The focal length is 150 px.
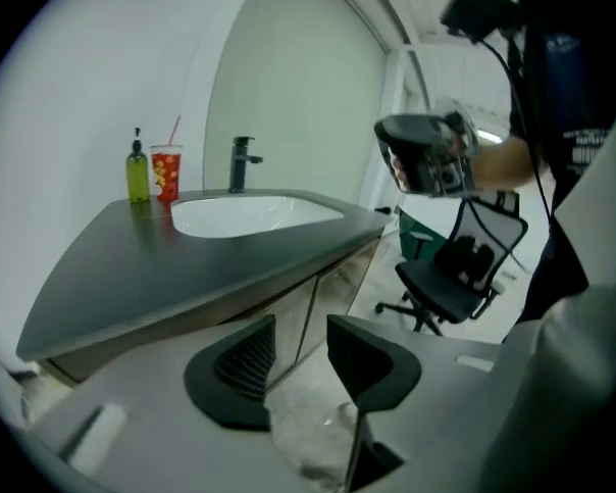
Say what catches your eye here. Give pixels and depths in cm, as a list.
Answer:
- cabinet door [338,281]: 38.3 cm

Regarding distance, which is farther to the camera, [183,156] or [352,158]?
[352,158]

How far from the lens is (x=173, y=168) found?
290 millimetres

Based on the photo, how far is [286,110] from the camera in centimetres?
69.8

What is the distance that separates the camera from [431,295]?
66.9cm

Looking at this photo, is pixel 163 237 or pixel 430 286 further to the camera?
pixel 430 286

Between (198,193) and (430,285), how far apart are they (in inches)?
46.13

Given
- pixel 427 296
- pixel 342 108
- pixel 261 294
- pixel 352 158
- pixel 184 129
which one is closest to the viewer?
pixel 261 294

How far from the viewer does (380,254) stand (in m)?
2.088

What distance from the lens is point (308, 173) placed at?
1032mm

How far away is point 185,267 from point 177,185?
350 mm

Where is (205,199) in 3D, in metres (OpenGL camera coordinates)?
(-0.293, 0.134, -0.380)

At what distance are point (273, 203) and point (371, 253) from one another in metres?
0.402

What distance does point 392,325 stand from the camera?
984mm

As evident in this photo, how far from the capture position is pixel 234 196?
17.44 inches

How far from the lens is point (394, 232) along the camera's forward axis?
289.6 centimetres

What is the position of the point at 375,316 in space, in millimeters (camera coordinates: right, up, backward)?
(506, -526, -1047)

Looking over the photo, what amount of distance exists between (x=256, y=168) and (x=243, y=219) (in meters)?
0.472
